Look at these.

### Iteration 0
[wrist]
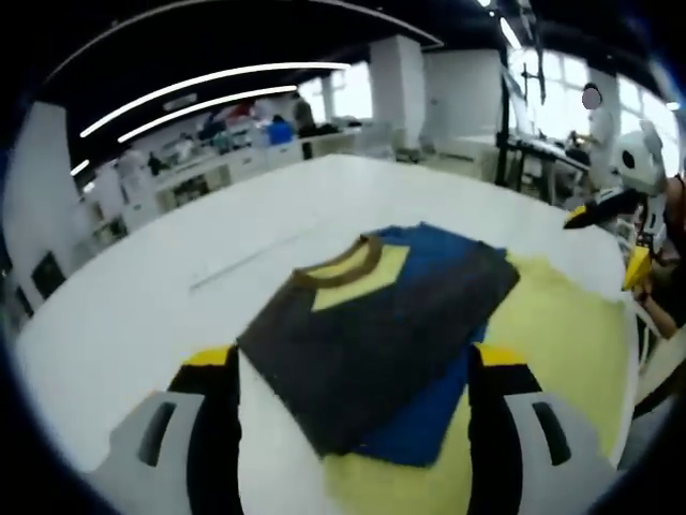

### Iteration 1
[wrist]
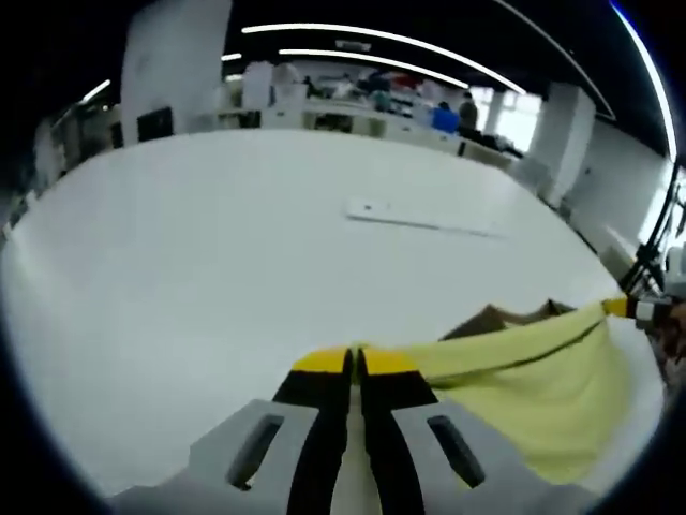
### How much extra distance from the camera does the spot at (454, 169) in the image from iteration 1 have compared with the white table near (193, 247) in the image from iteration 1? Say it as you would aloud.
Forty-two centimetres.

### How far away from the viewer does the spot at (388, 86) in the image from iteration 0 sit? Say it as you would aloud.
Three hundred fifty-five centimetres.

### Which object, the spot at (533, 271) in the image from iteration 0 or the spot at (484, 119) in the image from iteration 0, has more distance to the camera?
The spot at (484, 119) in the image from iteration 0.

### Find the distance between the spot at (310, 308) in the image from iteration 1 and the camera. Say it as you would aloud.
Seventeen centimetres.

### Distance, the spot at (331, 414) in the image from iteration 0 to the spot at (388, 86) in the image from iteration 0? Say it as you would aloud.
Four hundred eighty-three centimetres.

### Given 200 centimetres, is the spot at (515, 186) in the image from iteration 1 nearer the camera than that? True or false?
True.

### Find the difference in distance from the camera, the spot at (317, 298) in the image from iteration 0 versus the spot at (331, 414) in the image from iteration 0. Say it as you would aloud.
Twelve centimetres.

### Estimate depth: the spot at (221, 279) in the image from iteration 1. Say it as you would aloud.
Eighteen centimetres.

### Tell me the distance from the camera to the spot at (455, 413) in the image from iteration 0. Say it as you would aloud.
Thirteen centimetres.

